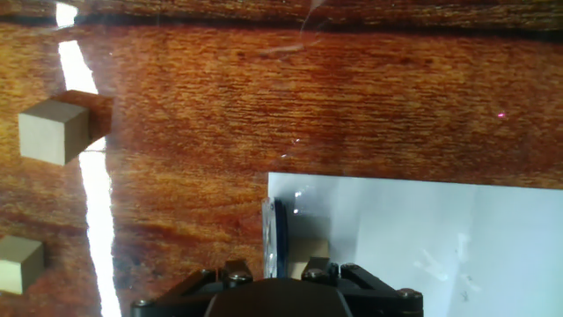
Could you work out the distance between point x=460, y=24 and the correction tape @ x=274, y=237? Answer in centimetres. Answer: 17.5 centimetres
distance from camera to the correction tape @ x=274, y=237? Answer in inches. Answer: 10.2 inches
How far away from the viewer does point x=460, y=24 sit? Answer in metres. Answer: 0.241 metres
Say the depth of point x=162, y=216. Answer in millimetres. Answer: 310 millimetres
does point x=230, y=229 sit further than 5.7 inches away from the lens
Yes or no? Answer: yes
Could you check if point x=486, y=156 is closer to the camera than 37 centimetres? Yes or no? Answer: yes
